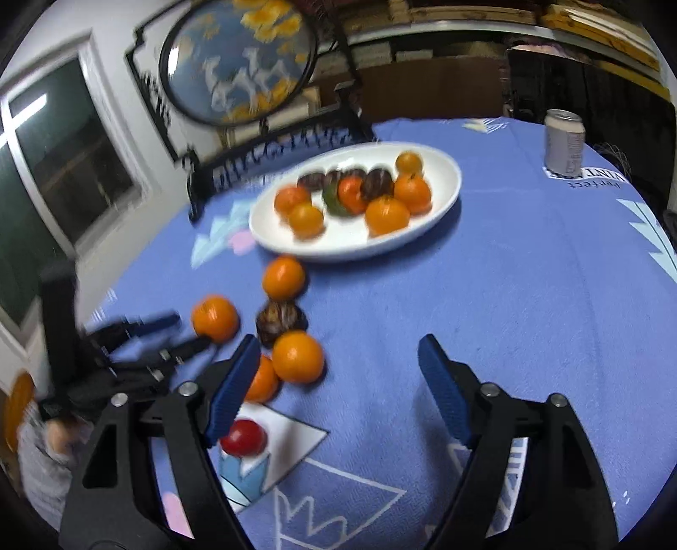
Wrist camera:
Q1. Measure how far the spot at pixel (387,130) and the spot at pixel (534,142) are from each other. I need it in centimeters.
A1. It comes to 31.5 centimeters.

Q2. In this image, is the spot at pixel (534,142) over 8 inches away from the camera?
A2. Yes.

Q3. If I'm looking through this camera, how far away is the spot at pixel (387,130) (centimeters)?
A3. It's 50.8 centimeters away.

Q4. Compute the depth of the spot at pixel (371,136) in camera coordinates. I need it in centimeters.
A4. The camera is 42.7 centimeters from the spot at pixel (371,136).

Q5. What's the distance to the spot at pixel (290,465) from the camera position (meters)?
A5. The camera is 0.129 meters from the spot at pixel (290,465).

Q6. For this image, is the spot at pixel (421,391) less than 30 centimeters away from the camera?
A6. Yes.

